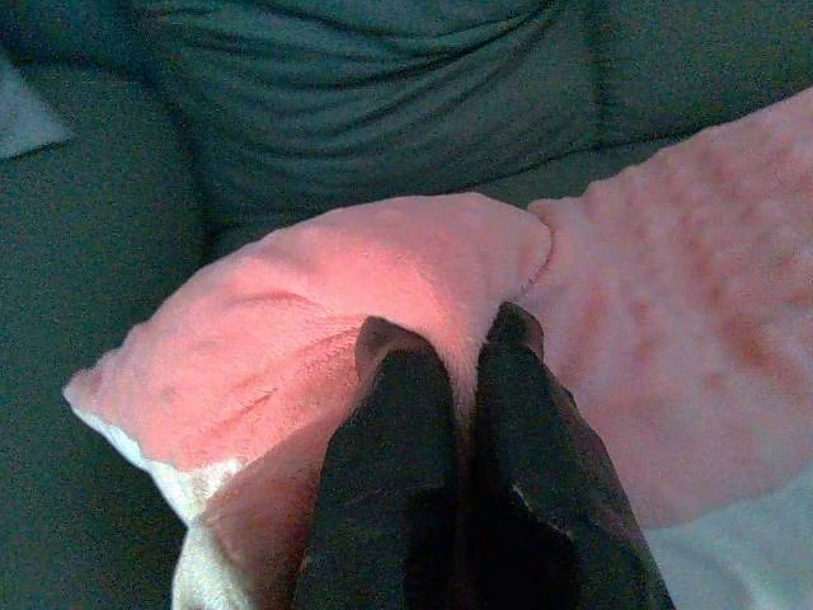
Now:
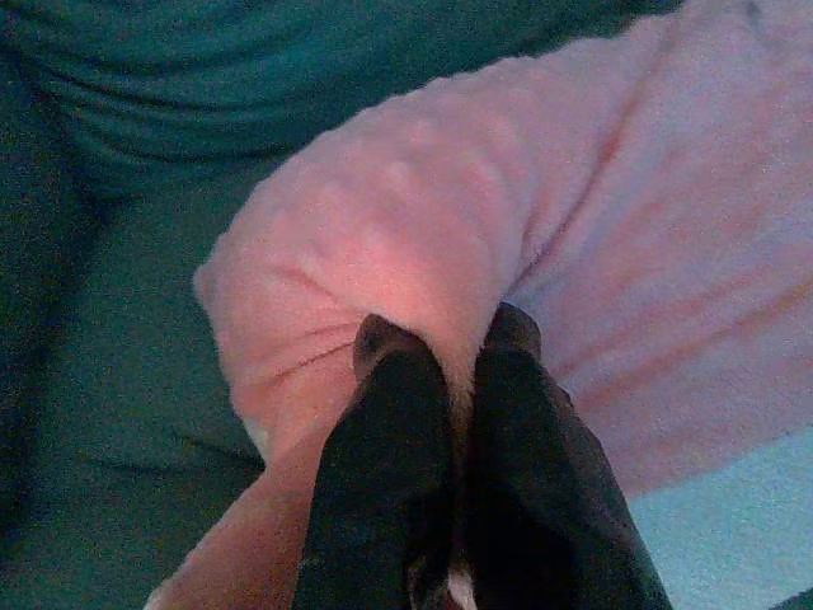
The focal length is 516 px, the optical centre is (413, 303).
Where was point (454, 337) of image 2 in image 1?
moved
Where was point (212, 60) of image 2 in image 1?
[328, 158]
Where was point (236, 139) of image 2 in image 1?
[330, 207]
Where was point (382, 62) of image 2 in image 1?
[434, 175]
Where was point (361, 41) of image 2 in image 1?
[424, 161]
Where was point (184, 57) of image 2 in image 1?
[311, 154]
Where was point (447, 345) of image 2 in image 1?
moved
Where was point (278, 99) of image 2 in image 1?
[363, 188]
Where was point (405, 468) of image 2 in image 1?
on the gripper
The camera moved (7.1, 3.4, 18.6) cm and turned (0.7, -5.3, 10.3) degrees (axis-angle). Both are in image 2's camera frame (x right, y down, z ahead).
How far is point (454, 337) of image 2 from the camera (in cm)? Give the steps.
Match in image 1: it moved, so can't triangulate
Depth by eye ≈ 7.6 cm
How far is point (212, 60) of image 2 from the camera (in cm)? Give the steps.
Match in image 1: (328, 158)
Lens distortion: small
Corrected for the turn = (328, 158) rotated by (-0.7, 5.3, -10.3) degrees = (353, 180)
Disparity in x = 353 - 212 = 141 px
Pixels from centre = 353 - 413 = -60 px
Depth = (focal length · move right - pixels from centre · move ahead) / disparity = (516 · 7.1 - (-60) · 18.6) / 141 = (3663.6 - (-1116)) / 141 = 4779.6 / 141 = 33.9 cm
